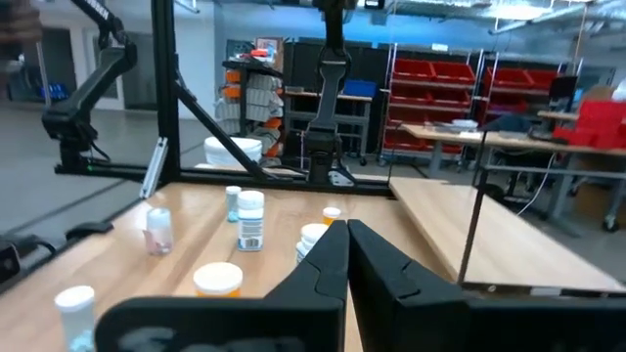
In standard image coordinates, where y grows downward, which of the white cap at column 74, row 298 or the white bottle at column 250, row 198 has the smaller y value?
The white bottle

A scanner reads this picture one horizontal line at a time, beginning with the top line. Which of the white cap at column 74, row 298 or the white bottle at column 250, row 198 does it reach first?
The white bottle

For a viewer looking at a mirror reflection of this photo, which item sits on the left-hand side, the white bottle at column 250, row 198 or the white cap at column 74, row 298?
The white bottle

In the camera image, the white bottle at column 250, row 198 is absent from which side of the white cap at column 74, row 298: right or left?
Left

